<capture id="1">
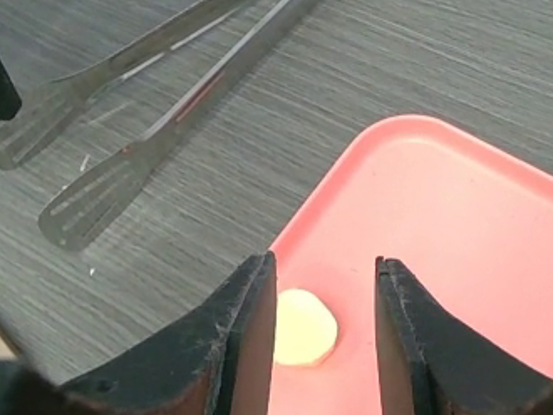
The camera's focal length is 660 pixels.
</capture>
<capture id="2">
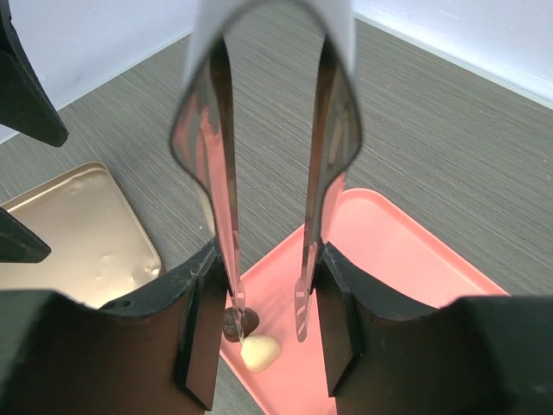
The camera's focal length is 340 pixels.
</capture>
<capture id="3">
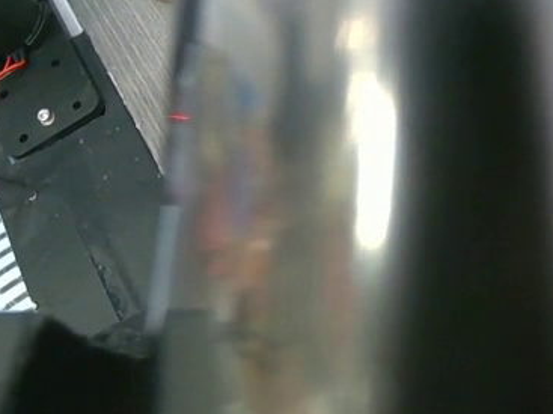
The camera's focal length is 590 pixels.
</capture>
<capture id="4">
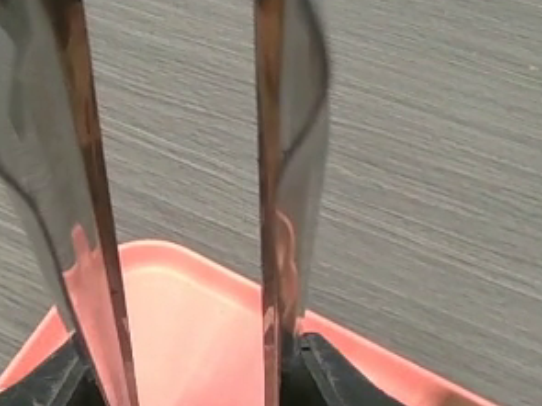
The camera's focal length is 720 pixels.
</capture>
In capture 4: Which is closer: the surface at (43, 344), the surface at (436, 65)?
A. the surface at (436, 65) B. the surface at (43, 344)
B
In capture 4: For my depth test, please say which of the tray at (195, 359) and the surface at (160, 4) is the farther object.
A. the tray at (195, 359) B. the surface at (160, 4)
B
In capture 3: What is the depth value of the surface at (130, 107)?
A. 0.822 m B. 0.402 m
B
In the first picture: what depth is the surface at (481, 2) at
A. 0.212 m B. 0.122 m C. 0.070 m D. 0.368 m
D
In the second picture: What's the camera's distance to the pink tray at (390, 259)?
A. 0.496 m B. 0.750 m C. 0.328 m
C
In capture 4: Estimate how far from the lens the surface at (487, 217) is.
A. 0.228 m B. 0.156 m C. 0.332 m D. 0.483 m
C
